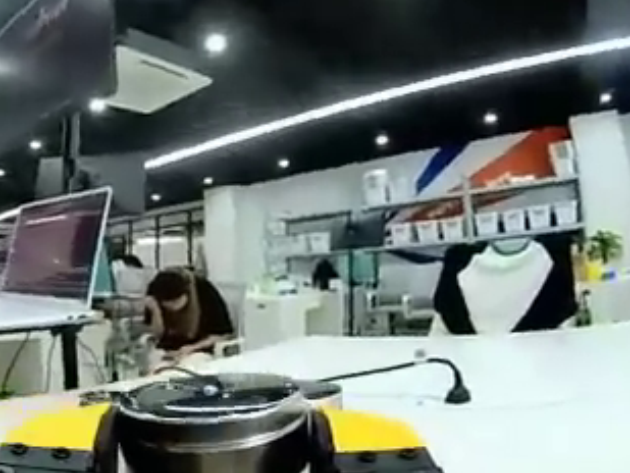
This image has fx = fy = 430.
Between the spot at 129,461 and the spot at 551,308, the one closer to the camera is the spot at 129,461.
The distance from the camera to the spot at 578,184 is 4.29 m.
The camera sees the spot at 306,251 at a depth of 5.45 m.
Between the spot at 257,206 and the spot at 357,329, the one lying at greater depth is the spot at 257,206.
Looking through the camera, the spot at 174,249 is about 5.63 m away.
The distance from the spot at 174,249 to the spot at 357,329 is 2.69 m.
